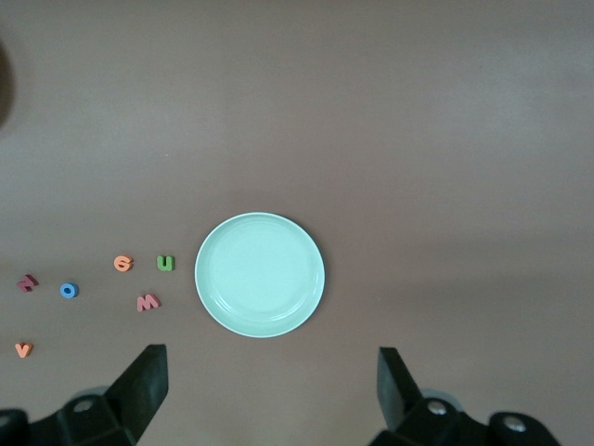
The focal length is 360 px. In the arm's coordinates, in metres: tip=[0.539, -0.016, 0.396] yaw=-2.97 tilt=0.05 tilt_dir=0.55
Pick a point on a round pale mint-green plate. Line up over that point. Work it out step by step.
Round pale mint-green plate: at (261, 276)
Spot straight below the gripper: (300, 231)
Error right in the picture: about -0.065 m
Error up in the picture: about -0.074 m
Picture right, in the arm's axes = (cos(yaw), sin(yaw)) = (cos(-2.97), sin(-2.97)) = (-0.985, -0.171)
Picture up, in the arm's axes = (-sin(yaw), cos(yaw)) = (0.171, -0.985)
Move = error right * picture right + error up * picture up = -0.065 * (-0.985, -0.171) + (-0.074) * (0.171, -0.985) = (0.051, 0.084) m
New position = tip + move = (0.539, -0.016) + (0.051, 0.084) = (0.590, 0.068) m
Distance to move = sqrt(0.051^2 + 0.084^2) = 0.098 m
Already lined up (within 0.02 m)? 0.098 >= 0.02, so no
